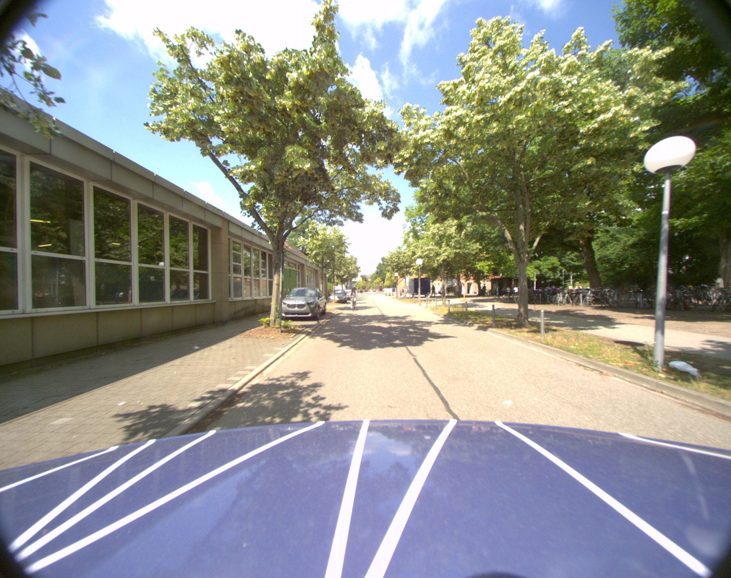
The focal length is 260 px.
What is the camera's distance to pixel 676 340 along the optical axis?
23.5 feet

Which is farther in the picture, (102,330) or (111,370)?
(102,330)

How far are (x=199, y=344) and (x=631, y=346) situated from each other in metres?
12.1

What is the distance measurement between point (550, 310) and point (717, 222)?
26.6 ft

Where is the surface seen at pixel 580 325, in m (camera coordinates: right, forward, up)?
(8.38, 10.06, -1.31)

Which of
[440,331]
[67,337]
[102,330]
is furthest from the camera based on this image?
[440,331]

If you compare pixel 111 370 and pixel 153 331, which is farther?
pixel 153 331

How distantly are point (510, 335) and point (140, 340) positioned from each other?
11.3 meters

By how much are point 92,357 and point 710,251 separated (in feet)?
123

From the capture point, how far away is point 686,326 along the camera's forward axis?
9026 mm

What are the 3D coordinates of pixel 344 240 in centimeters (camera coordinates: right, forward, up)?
(-162, 1855, 371)

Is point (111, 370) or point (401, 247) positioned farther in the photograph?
point (401, 247)

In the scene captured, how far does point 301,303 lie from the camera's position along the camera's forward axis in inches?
487

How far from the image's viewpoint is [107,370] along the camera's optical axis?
5.29m

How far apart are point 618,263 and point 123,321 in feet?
116

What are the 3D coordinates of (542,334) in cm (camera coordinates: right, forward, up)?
(574, 838, -137)

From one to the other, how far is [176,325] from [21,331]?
396cm

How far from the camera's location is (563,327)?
9.79 meters

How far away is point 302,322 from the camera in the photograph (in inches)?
506

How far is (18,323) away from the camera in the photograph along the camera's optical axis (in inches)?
192

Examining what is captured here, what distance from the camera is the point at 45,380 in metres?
4.71

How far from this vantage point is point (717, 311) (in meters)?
11.6

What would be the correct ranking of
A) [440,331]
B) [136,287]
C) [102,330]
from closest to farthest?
[102,330] → [136,287] → [440,331]
